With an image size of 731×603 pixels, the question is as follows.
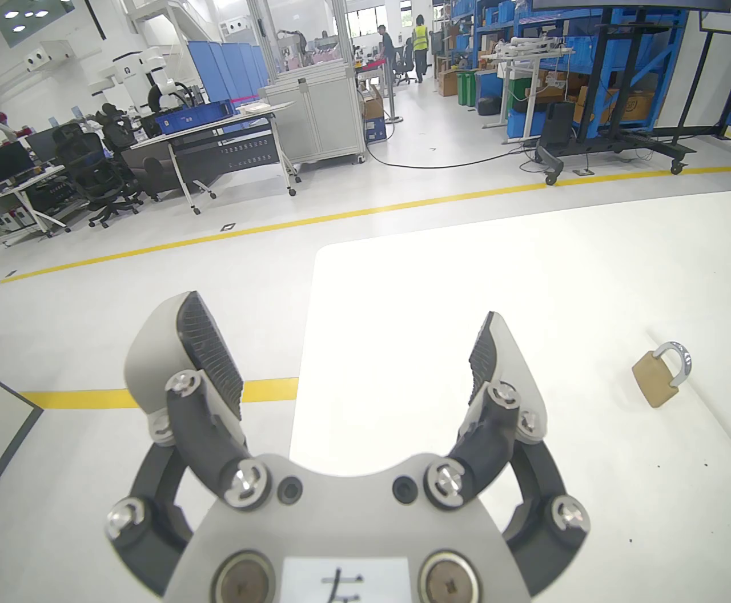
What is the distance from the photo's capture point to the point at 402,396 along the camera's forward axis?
0.296 m

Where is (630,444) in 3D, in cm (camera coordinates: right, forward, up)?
(24.9, 22.6, -12.8)

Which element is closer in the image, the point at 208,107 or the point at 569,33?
the point at 208,107

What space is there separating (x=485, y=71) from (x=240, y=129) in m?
3.428

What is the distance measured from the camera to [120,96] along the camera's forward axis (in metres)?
3.469

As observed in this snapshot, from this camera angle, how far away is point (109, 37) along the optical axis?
13.322 ft

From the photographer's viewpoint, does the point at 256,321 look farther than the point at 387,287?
Yes

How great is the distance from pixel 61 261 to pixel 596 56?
489.4 centimetres

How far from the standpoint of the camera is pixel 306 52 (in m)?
2.532

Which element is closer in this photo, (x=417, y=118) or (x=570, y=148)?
(x=570, y=148)

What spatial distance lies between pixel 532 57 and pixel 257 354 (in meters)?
3.224

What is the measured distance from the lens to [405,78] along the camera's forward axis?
6209mm

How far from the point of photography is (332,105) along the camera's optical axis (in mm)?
2700

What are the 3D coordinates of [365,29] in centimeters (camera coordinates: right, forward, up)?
(21.3, 532.5, 564.2)

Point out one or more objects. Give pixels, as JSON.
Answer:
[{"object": "padlock", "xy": [657, 381]}]

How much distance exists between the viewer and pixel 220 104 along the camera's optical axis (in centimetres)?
231.9

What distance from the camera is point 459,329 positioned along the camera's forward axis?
34.3 cm

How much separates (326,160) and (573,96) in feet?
8.242
